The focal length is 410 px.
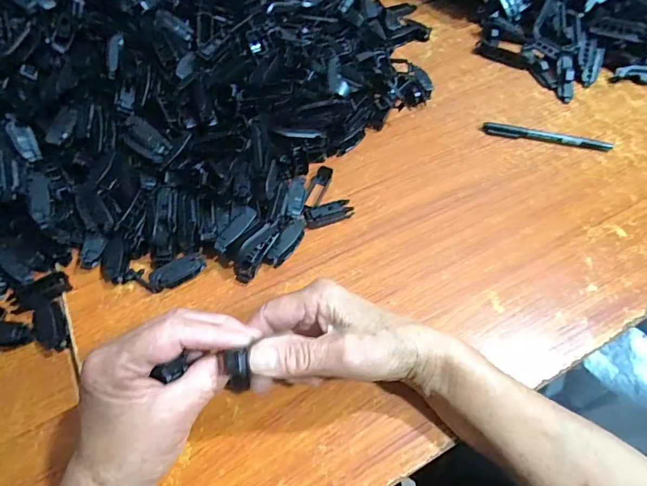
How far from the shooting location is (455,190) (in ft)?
1.414

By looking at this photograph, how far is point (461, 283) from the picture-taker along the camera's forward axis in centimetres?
37.4

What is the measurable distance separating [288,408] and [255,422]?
1.03 inches

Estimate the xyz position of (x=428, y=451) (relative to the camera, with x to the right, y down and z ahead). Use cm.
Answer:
(7.6, 15.0, 29.8)

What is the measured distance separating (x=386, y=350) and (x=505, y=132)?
33.1cm

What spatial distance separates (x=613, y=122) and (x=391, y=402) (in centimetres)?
42.8

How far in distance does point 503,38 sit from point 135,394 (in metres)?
0.603

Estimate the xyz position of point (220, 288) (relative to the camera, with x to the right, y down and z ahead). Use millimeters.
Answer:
(-92, 41, 370)

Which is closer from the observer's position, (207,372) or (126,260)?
(207,372)

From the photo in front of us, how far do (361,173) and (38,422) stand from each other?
0.355 meters

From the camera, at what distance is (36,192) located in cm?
35.9

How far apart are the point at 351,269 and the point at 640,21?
490 millimetres

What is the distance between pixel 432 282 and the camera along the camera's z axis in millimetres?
375

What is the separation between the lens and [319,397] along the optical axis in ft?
1.045

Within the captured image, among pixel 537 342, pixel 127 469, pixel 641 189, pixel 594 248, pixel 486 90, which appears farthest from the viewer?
pixel 486 90

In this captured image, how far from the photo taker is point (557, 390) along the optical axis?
599 millimetres

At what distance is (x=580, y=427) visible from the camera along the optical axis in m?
0.268

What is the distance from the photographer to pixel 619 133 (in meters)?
0.477

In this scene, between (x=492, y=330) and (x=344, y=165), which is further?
(x=344, y=165)

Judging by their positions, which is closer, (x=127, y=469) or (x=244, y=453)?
(x=127, y=469)

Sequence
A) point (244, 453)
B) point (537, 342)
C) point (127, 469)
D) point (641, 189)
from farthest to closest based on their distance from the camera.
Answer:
point (641, 189) → point (537, 342) → point (244, 453) → point (127, 469)

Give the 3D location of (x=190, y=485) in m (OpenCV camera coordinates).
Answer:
(-0.092, 0.168, 0.286)

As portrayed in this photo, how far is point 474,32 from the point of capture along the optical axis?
587mm
